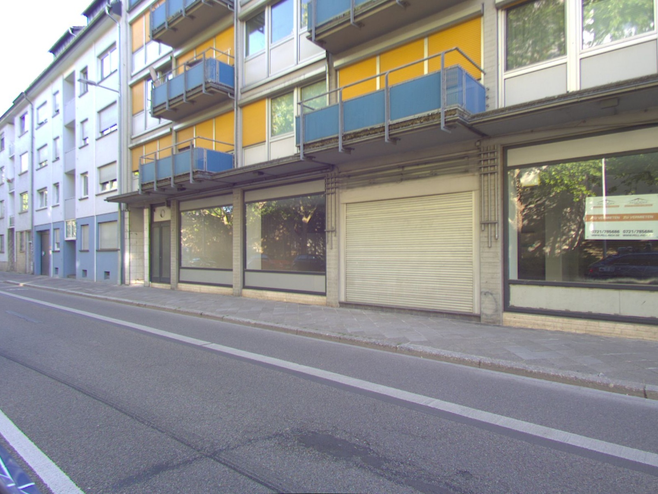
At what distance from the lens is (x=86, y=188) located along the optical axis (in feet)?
70.0

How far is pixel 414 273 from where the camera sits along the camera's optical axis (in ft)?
30.0

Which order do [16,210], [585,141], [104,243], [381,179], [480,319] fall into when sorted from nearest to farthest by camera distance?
1. [585,141]
2. [480,319]
3. [381,179]
4. [104,243]
5. [16,210]

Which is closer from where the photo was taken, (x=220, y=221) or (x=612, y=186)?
(x=612, y=186)

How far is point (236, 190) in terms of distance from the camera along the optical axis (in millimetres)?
13159

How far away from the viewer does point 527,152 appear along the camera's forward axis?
769 centimetres

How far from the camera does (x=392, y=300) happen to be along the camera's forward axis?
951cm

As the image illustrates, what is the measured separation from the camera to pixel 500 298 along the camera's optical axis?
7.86 m

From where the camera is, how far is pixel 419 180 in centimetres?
907

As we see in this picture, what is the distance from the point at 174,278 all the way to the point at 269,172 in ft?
22.6

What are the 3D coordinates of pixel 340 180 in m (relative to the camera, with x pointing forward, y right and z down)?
(10.25, 0.28, -1.60)

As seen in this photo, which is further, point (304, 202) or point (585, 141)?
point (304, 202)

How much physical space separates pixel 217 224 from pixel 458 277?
11331 mm

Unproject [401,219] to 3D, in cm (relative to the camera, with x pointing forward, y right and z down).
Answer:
(940, 165, -61)

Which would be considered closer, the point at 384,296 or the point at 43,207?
the point at 384,296

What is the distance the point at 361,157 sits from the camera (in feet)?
31.8

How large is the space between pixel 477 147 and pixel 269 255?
12.6 m

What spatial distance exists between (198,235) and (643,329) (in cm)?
1420

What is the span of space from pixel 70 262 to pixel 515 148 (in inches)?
1009

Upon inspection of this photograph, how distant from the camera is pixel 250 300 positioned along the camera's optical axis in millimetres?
12476

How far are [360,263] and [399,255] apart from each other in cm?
109

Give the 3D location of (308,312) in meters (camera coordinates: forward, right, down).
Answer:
(9.83, -0.50, 1.53)

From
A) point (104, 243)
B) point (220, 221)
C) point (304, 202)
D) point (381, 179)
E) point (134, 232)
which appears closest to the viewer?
point (381, 179)
